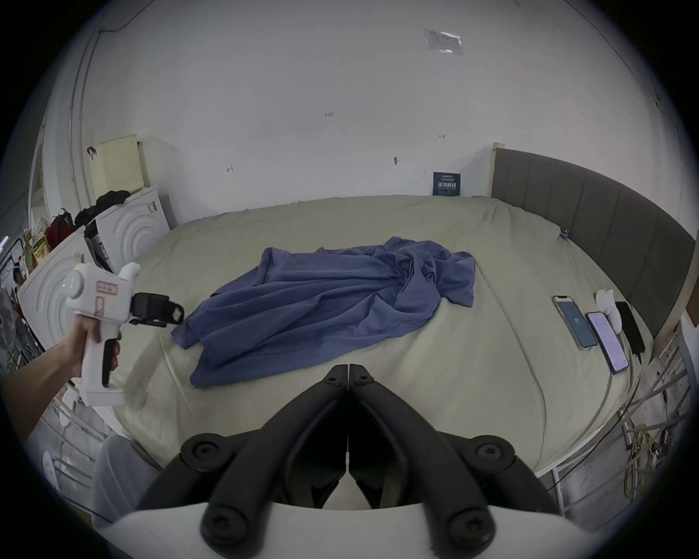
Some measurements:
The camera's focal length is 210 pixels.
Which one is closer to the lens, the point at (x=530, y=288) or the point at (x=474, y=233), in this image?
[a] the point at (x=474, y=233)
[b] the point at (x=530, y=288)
b
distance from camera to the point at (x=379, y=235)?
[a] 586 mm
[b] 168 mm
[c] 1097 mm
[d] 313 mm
a
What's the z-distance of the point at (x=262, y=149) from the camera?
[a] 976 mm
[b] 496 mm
a
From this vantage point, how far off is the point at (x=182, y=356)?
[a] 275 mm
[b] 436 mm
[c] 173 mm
a
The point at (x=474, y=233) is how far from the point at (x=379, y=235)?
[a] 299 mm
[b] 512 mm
a
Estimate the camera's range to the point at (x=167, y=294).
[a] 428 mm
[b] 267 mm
a
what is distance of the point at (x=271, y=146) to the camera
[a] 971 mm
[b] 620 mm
a
